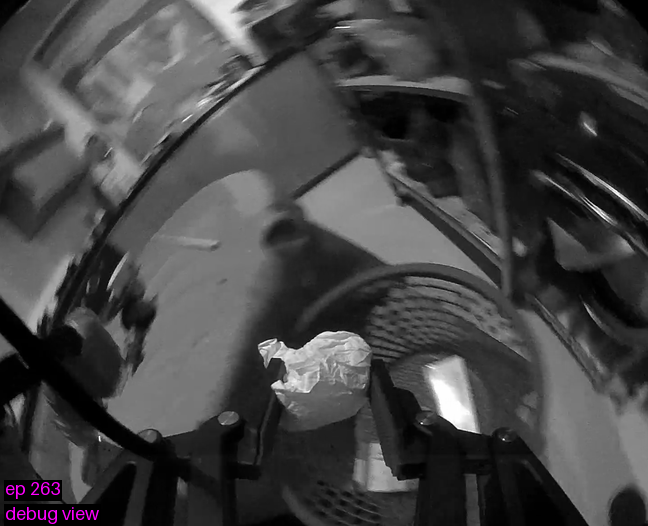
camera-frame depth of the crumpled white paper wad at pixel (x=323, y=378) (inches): 3.9
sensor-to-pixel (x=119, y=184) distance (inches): 62.7
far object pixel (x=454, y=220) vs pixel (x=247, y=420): pixel (x=454, y=220)
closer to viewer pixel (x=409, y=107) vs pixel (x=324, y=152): pixel (x=409, y=107)
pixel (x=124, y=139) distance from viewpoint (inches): 61.2
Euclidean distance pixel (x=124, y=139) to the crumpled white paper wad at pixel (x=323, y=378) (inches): 91.9
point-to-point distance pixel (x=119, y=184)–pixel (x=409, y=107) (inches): 77.2
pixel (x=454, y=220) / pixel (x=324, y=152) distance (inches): 41.3
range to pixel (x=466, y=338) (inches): 9.7
